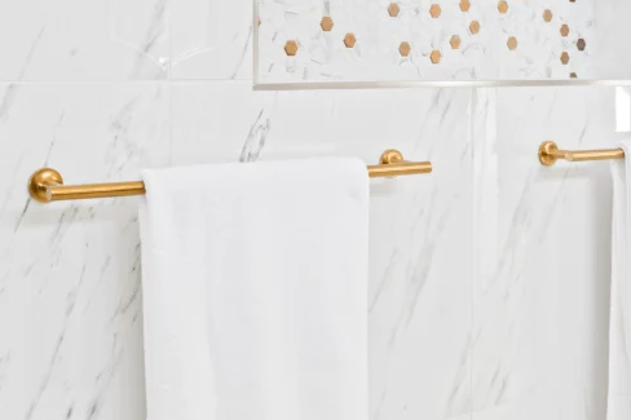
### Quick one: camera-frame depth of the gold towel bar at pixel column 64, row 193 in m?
1.58

